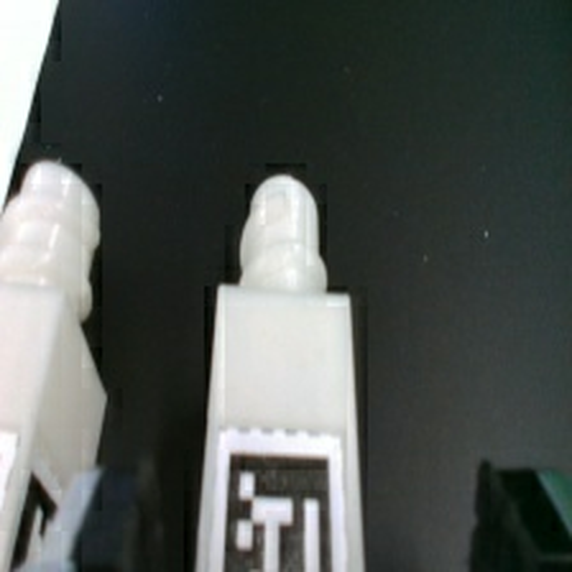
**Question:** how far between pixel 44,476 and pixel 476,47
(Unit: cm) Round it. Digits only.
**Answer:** 18

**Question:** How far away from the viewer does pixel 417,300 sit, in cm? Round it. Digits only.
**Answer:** 13

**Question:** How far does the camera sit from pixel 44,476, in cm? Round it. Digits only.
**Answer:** 8

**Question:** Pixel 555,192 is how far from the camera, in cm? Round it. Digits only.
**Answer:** 15

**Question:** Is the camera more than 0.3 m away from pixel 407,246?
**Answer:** No.

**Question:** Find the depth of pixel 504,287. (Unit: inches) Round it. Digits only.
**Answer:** 5

